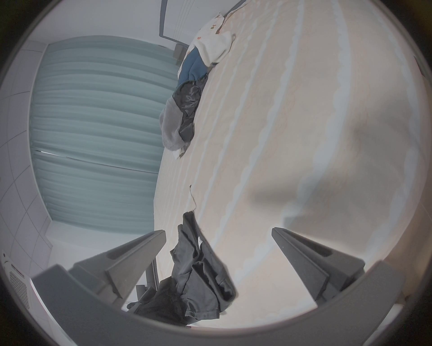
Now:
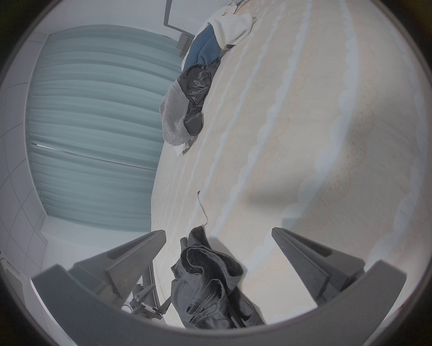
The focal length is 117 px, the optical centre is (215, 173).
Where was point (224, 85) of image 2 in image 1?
[209, 101]
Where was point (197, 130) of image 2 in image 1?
[190, 138]
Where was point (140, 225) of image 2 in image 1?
[143, 227]
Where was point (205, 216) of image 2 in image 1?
[194, 203]
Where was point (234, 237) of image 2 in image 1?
[211, 214]
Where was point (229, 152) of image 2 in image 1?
[209, 154]
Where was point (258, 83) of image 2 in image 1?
[227, 102]
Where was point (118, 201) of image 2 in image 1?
[122, 204]
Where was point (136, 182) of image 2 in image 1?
[139, 186]
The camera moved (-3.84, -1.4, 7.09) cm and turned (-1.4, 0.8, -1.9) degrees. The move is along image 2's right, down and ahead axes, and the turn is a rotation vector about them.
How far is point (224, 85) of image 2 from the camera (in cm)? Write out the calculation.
Same point in image 1: (209, 101)
Lens distortion: too large to triangulate
Depth by eye ≈ 23.5 cm
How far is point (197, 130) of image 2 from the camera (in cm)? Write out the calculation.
Same point in image 1: (190, 138)
Lens distortion: small
Without the rotation = (190, 138) rotated by (1.4, -0.8, 1.9) degrees = (189, 134)
Disparity in x = 189 - 197 = -8 px, too small to triangulate
Depth by eye ≈ 30.2 cm
